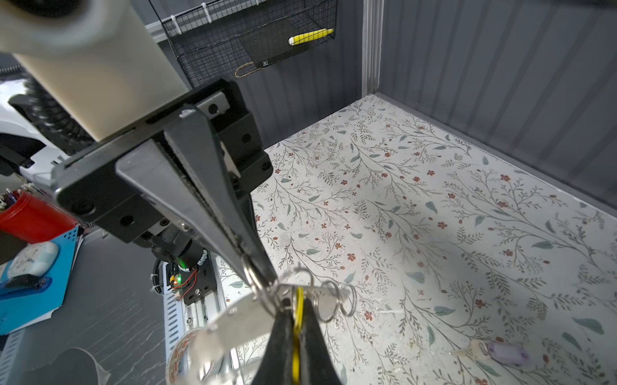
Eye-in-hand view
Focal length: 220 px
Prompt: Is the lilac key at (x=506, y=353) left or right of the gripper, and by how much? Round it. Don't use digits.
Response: Right by thirty centimetres.

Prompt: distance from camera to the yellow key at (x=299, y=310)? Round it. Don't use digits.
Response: Eight centimetres.

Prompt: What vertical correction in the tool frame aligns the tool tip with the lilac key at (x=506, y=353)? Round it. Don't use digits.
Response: Down by twenty-five centimetres.

